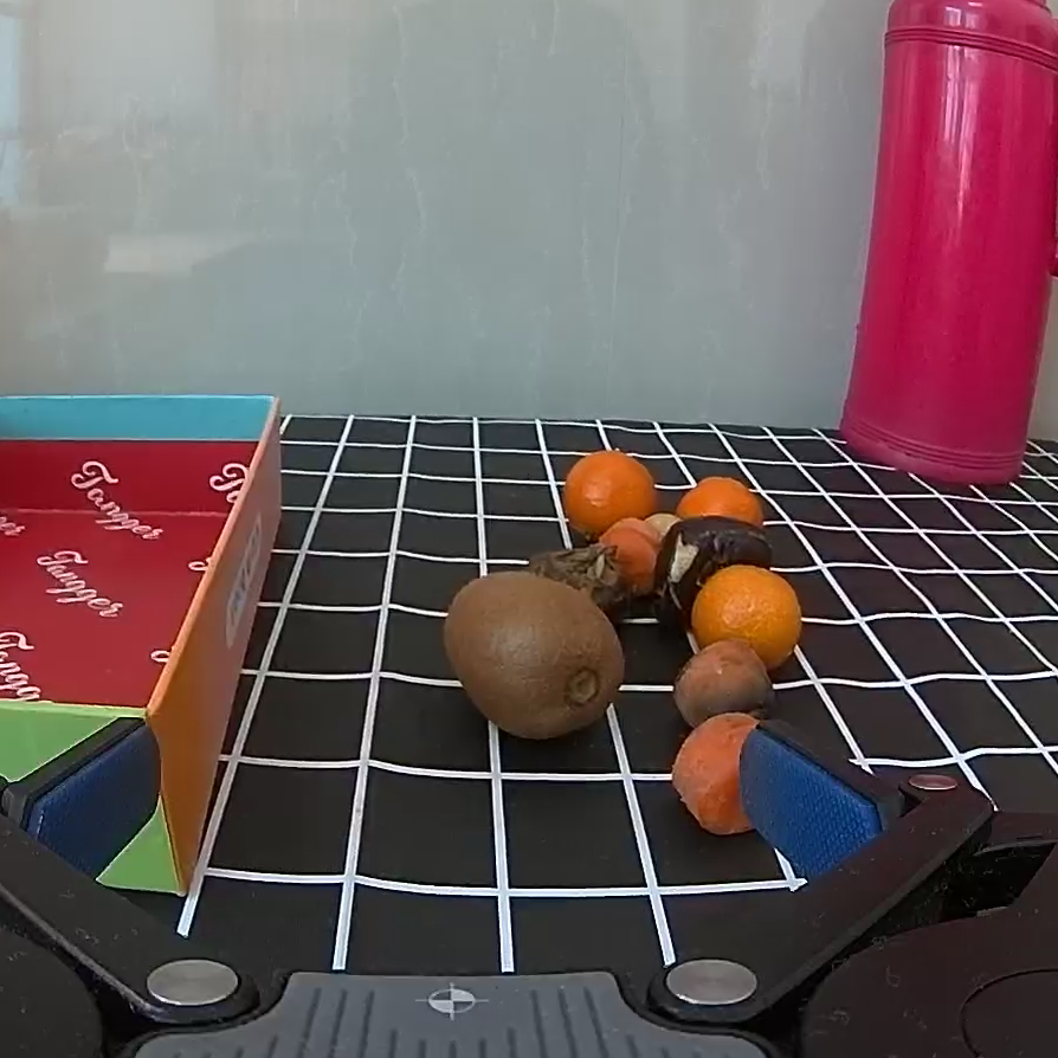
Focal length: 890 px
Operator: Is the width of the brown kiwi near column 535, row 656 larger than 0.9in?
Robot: yep
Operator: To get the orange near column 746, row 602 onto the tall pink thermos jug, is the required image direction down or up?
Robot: up
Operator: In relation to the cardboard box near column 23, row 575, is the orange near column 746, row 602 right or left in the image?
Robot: right
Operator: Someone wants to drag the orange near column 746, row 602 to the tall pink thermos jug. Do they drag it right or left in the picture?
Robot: right
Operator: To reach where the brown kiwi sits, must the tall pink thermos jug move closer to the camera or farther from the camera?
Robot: closer
